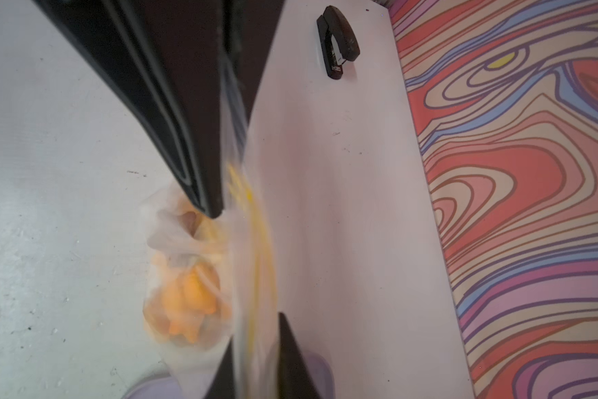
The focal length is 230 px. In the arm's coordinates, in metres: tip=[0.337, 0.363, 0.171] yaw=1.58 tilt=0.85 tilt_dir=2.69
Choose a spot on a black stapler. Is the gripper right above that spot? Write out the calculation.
Black stapler: pixel (338, 41)
Spot straight below the gripper: (197, 291)
Gap right in the picture ≈ 0.178 m
Gap up in the picture ≈ 0.339 m
Picture right, in the arm's axes = (cos(yaw), sin(yaw)) = (cos(1.58), sin(1.58)) = (-0.009, 1.000)
Picture up, in the arm's axes = (-sin(yaw), cos(yaw)) = (-1.000, -0.009)
Move = gap right × picture right + gap up × picture up = 0.178 × (-0.009, 1.000) + 0.339 × (-1.000, -0.009) = (-0.341, 0.175) m
Target = tip + move = (0.337, 0.363) + (-0.341, 0.175) = (-0.004, 0.538) m
Distance to move = √((-0.341)² + 0.175²) = 0.383 m
Lined up (within 0.02 m)? 0.383 ≥ 0.02, so no
